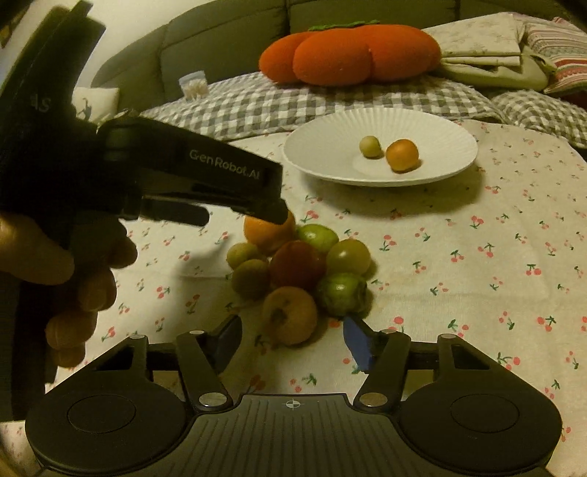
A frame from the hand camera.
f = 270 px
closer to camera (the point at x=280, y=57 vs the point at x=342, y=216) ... The point at x=342, y=216.
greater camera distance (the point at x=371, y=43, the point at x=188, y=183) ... The point at x=371, y=43.
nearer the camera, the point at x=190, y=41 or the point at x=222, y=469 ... The point at x=222, y=469.
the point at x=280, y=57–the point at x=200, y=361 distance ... 0.477 metres.
